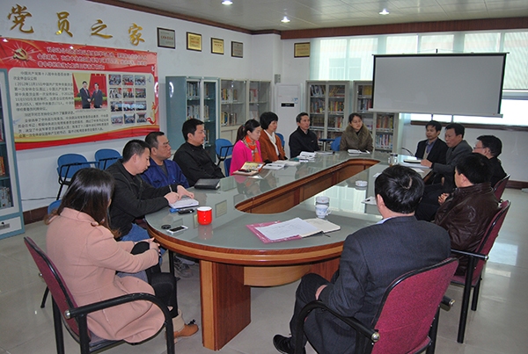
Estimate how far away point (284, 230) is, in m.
2.287
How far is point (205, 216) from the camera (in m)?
2.373
